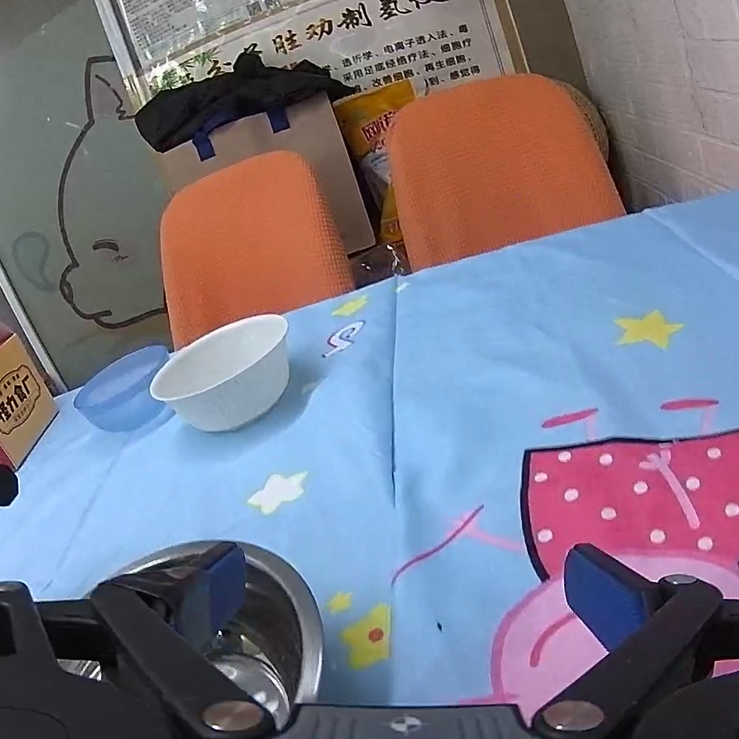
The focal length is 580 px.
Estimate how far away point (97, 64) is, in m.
1.192
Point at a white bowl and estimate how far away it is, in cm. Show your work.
Position in the image: (225, 399)
Edge pixels: (170, 407), (286, 349)
Apparent size = √((286 - 170)² + (407 - 349)²) = 130 px
True size ≈ 9.1 cm
Distance = focal length × true size / apparent size = 580 × 9.1 / 130 = 40.6 cm
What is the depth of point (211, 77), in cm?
117.9
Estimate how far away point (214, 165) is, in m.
1.155
